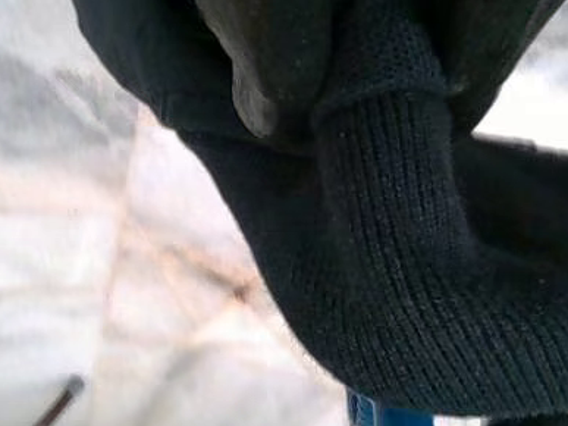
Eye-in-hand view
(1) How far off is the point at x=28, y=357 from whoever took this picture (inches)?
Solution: 38.7
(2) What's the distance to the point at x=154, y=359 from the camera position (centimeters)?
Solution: 105.7
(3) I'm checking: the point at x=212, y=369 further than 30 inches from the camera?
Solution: Yes
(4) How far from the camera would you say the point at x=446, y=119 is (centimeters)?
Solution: 6.3
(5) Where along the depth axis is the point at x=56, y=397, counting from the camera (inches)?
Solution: 41.0
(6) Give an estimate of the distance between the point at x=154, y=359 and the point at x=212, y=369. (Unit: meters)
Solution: 0.112
